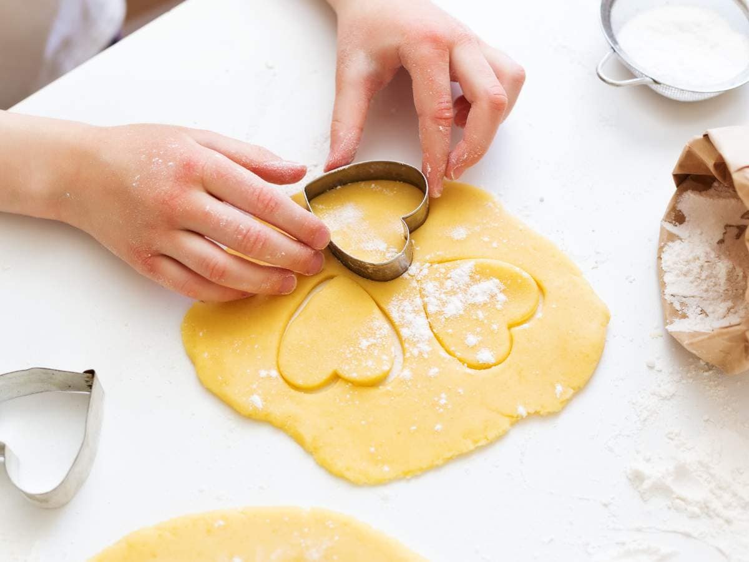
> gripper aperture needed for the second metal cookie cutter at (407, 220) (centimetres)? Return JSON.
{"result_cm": 6.5}
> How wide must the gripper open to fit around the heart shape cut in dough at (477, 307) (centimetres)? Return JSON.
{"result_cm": 5.8}
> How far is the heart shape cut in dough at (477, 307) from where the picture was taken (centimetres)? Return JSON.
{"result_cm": 56.4}
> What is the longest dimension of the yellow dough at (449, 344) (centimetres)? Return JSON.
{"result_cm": 21.1}
